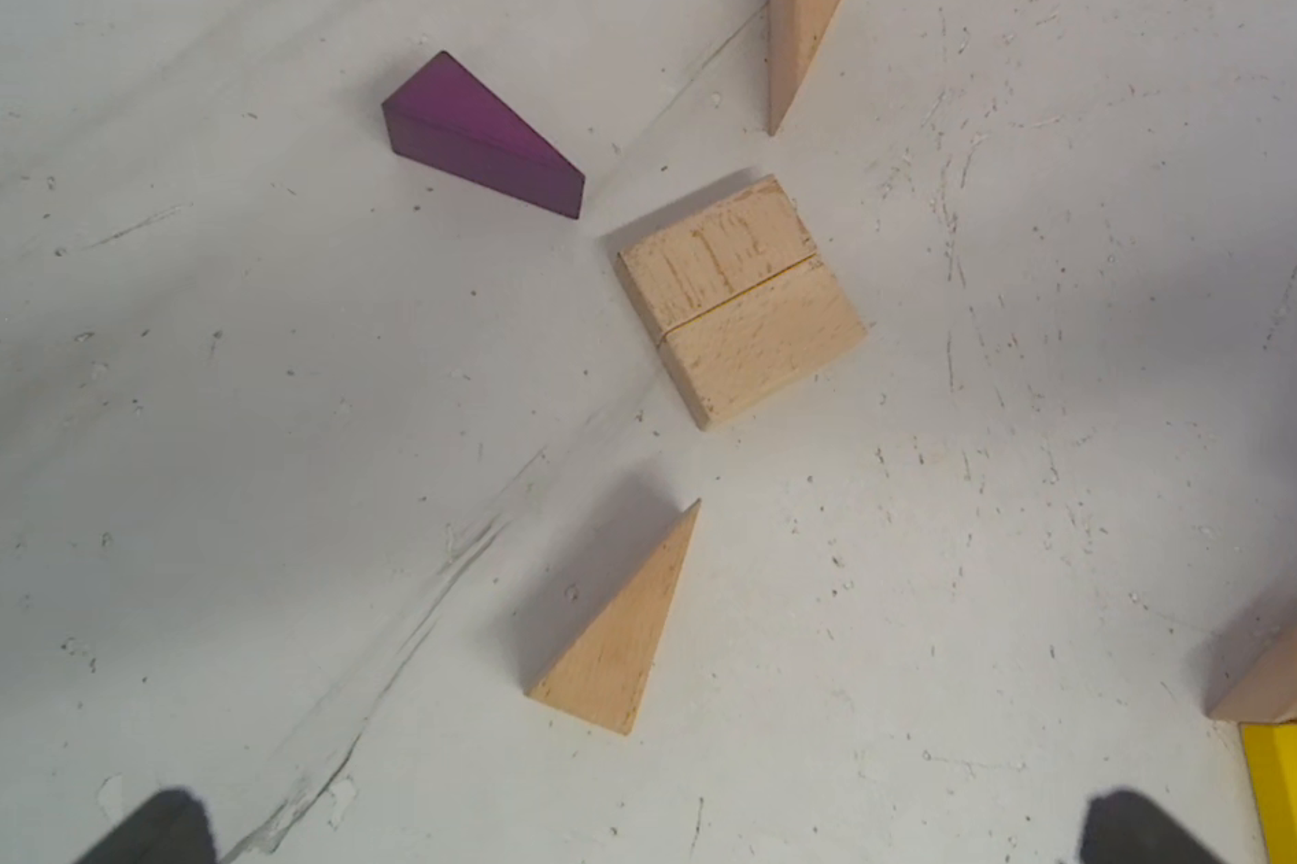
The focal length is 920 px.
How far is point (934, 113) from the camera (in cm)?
33.3
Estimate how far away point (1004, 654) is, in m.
0.275
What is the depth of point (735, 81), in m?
0.324
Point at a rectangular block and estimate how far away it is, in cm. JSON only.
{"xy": [776, 329], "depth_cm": 28.2}
